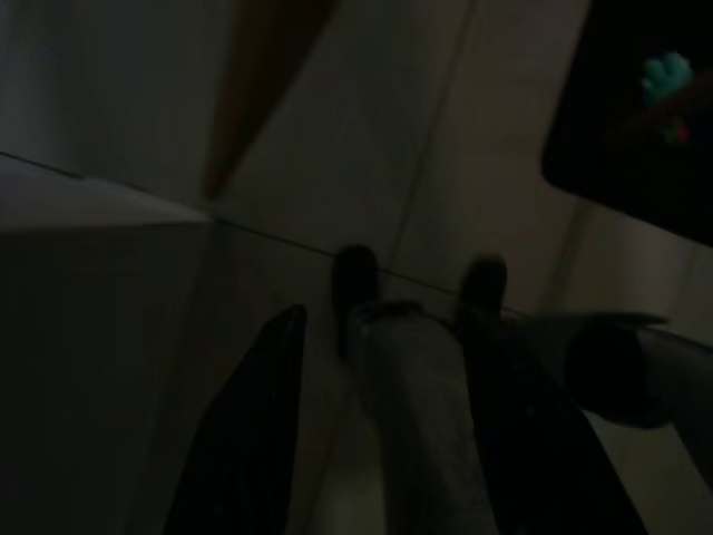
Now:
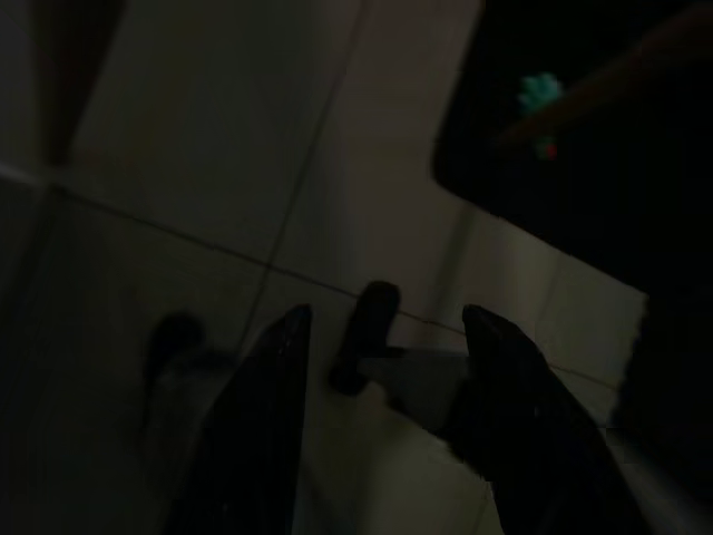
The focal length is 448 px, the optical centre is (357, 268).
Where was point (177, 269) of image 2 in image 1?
[312, 277]
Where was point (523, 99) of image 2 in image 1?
[645, 84]
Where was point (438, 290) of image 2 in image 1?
[554, 288]
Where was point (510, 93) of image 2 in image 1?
[628, 81]
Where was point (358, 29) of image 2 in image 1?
[464, 43]
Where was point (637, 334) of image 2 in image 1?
out of view
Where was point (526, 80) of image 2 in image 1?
[647, 64]
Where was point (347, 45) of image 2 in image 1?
[454, 59]
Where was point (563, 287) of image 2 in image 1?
[697, 280]
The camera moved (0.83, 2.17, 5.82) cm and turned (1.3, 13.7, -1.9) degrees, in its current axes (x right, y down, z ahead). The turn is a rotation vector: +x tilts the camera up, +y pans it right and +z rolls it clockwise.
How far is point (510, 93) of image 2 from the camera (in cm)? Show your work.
Match in image 1: (628, 81)
Lens distortion: small
Without the rotation = (628, 81) rotated by (-1.3, -13.7, 1.9) degrees = (501, 118)
Disparity in y = 118 - 93 = 25 px
Pixels from centre = 118 - 268 = -150 px
Depth = (focal length * move down - pixels from centre * move ahead) / disparity = (448 * 2.17 - (-150) * 5.82) / 25 = (972.16 - (-873)) / 25 = 1845.16 / 25 = 73.8 cm
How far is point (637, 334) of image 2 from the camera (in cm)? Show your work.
Match in image 1: out of view, so can't triangulate
Depth by eye ≈ 100.5 cm
